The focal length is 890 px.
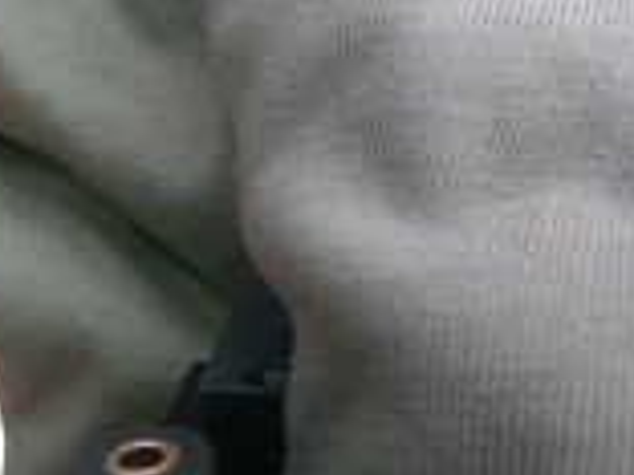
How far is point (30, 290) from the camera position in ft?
0.400

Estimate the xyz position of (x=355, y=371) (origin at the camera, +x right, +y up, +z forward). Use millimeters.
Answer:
(3, -10, 65)

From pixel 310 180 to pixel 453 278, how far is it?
0.016 m

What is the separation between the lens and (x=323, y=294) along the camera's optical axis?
0.067m

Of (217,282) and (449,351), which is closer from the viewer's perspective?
(449,351)

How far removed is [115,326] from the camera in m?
0.117

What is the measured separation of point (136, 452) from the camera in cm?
8.5

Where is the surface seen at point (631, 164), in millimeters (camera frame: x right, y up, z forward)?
(23, 5, 62)

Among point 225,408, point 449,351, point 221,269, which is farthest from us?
point 221,269

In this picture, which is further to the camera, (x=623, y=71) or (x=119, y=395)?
(x=119, y=395)

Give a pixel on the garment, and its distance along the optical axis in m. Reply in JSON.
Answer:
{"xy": [526, 269], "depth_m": 0.060}

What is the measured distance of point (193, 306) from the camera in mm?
117

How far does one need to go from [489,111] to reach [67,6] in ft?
0.235

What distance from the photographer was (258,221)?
0.075 m

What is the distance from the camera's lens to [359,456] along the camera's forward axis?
0.211ft

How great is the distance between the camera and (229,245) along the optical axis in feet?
0.364
